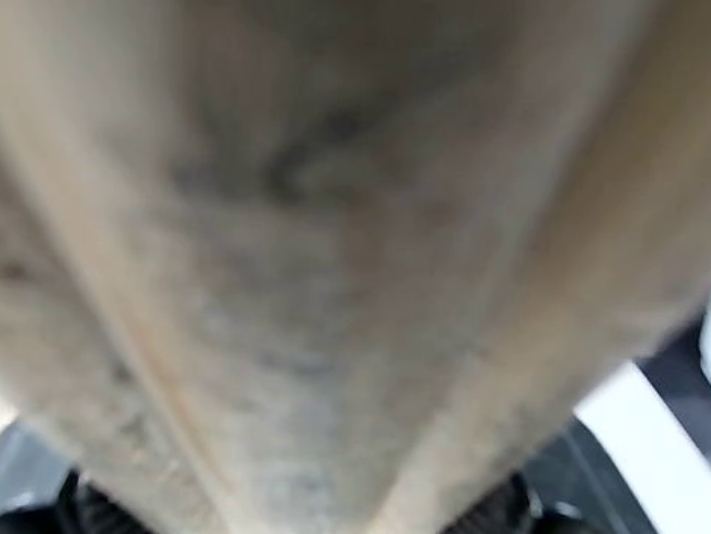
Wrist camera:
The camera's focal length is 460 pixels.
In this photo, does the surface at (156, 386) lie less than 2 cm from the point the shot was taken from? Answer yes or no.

no

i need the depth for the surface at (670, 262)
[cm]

~4.2 cm

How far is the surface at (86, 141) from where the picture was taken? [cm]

~3.1 cm

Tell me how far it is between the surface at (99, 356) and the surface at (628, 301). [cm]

~4.9 cm

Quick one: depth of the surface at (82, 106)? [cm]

~3.0 cm

